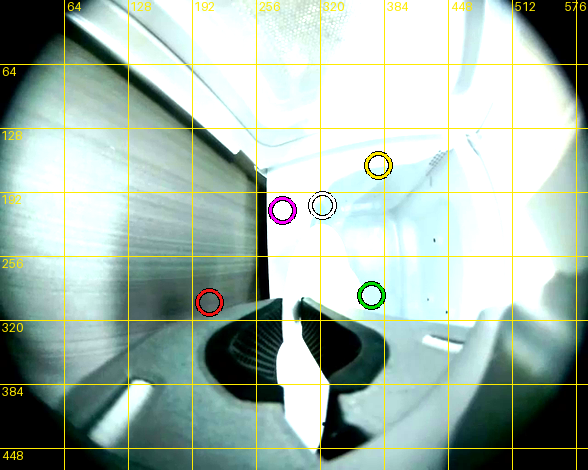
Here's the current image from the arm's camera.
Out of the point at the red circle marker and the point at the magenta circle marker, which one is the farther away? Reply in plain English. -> The point at the magenta circle marker is the farther one.
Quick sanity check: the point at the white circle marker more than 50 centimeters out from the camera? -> No
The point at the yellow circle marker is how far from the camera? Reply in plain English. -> Roughly 13.0 centimeters from the viewpoint.
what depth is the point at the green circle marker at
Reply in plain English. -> It's about 31.6 centimeters away.
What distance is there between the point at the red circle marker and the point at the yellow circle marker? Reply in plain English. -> Best guess: 20.8 centimeters.
